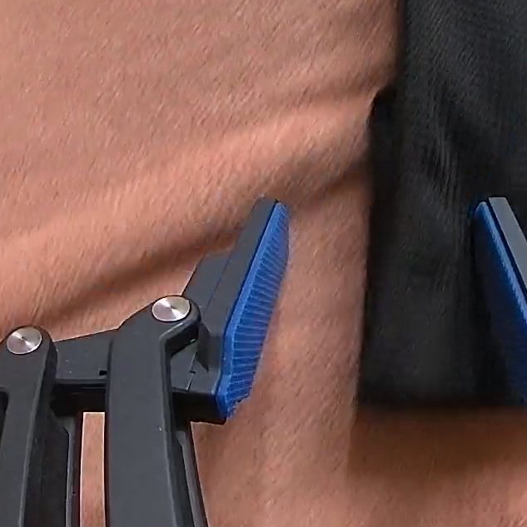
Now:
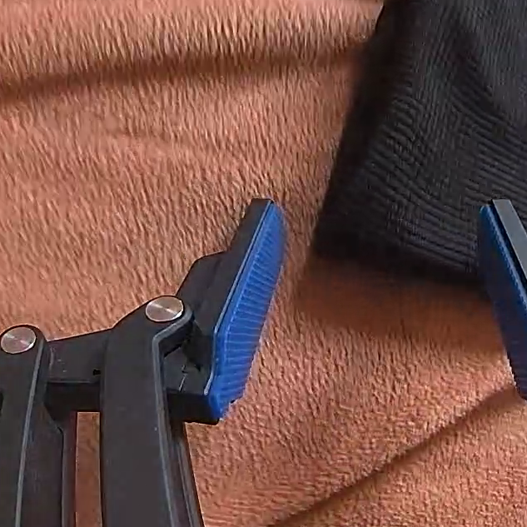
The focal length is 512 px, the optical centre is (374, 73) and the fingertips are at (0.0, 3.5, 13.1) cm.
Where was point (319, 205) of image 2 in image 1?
[355, 359]
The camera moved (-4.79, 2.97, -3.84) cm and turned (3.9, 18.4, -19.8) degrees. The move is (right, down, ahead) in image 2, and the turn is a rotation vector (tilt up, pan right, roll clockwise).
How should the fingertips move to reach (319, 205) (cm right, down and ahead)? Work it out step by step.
Same point in image 1: (355, 359)
Lens distortion: large, but it mostly cancels out here
With the camera's turn undone = (355, 359) rotated by (-3.9, -18.4, 19.8) degrees = (60, 381)
Shift in x = 60 - 319 = -259 px
Pixels from centre = 60 - 374 = -314 px
Depth = (focal length * move right - pixels from centre * move ahead) / shift = (512 * (-4.79) - (-314) * (-3.84)) / (-259) = (-2452.48 - 1205.76) / (-259) = -3658.24 / (-259) = 14.1 cm
Right of the camera = (x - centre x) * depth / focal length = (319 - 374) * 14.1 / 512 = -1.5 cm
Down from the camera = (y - centre y) * depth / focal length = (205 - 73) * 14.1 / 512 = 3.6 cm
Offset = (right, down, depth) - fingertips = (-1.5, 3.6, 14.1) - (0.0, 3.5, 13.1) = (-1.5, 0.1, 1.0) cm
Is that point where the fingertips would close? maybe
